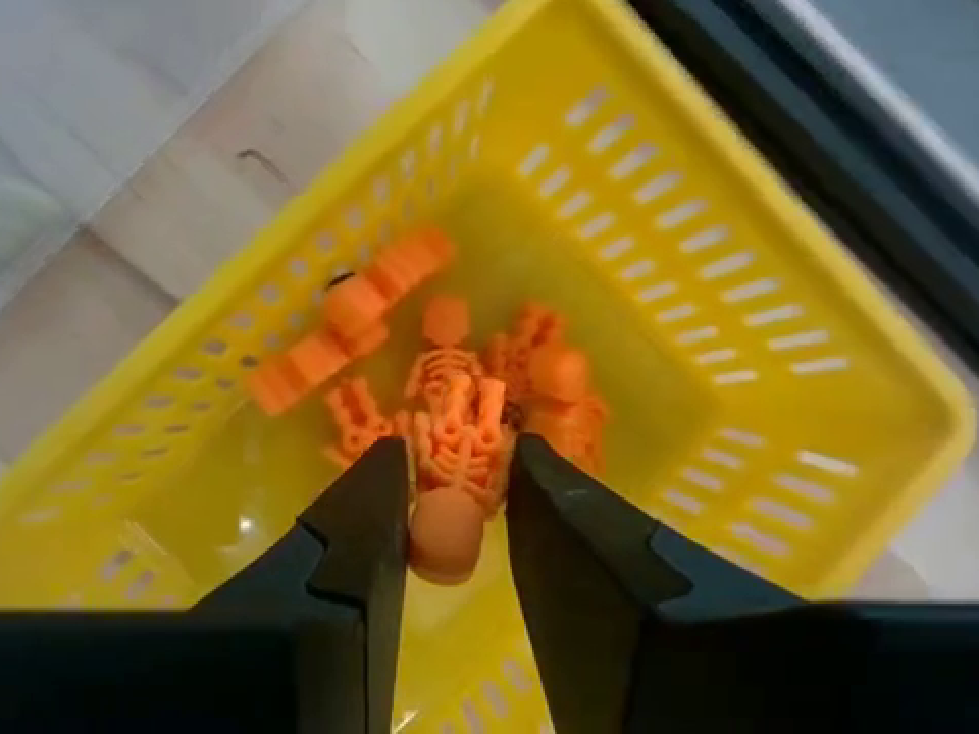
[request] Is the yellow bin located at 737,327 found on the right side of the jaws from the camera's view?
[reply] Yes.
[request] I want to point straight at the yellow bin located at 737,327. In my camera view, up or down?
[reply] up
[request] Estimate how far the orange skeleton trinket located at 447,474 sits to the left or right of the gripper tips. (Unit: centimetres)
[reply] left by 0.4
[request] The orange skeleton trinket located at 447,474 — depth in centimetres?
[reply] 10.1
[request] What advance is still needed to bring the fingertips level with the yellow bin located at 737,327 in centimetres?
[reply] 4.4
